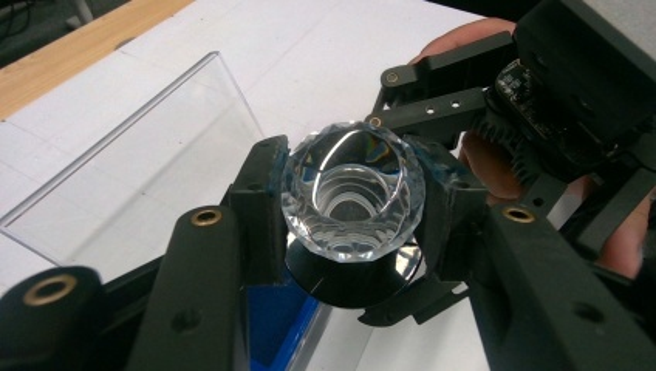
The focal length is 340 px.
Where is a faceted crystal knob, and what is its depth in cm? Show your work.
Pixel: (353, 192)
Edges: (353, 124), (353, 262)
Apparent span = 262 - 124 = 138 px
Actual span ≈ 4.0 cm
Distance = focal length × actual span / apparent span = 340 × 4.0 / 138 = 9.9 cm
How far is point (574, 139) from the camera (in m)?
0.122
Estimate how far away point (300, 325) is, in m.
0.186
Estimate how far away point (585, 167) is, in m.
0.119
